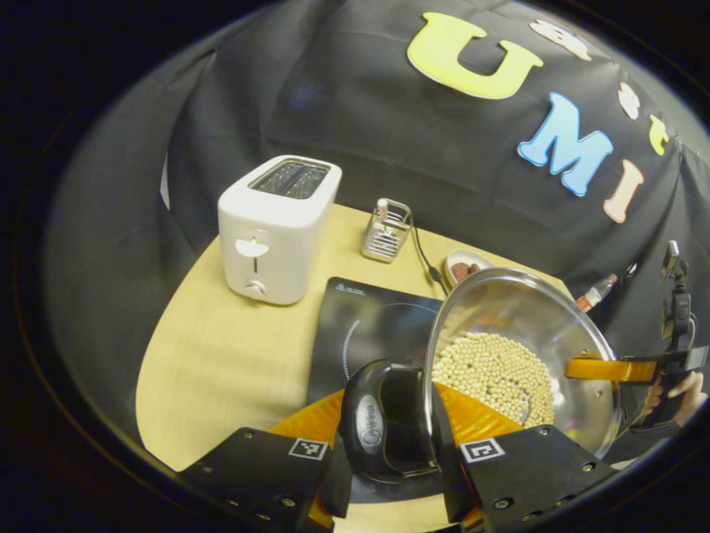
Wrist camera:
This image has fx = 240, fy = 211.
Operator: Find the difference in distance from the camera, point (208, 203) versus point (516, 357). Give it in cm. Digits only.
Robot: 42.4
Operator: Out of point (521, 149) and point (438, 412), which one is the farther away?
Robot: point (521, 149)
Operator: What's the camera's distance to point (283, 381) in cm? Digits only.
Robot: 26.4
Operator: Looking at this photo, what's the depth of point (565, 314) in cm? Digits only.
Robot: 20.0
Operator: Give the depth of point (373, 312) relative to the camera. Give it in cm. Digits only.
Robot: 32.8
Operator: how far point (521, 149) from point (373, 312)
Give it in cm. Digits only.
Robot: 64.2
